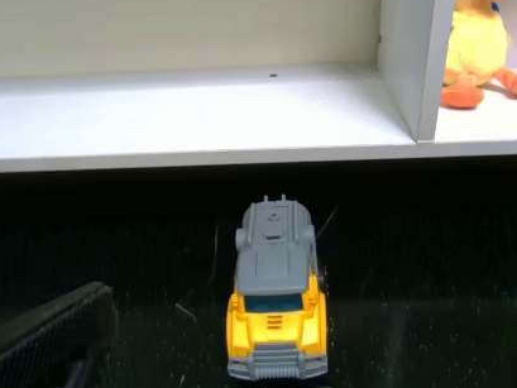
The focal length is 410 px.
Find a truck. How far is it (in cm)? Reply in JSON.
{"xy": [277, 302], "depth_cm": 22.5}
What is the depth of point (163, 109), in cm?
37.0
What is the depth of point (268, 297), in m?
0.23
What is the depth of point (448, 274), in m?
0.31
